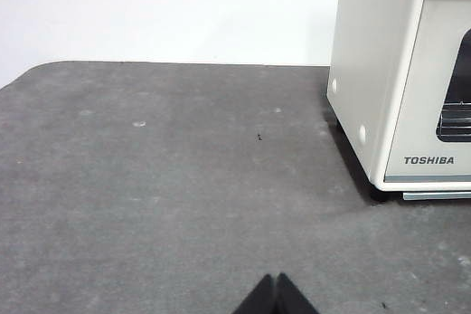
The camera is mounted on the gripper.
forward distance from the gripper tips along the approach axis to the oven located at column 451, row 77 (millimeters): 198
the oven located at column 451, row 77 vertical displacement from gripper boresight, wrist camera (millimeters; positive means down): -40
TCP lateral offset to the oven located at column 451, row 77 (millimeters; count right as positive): +124
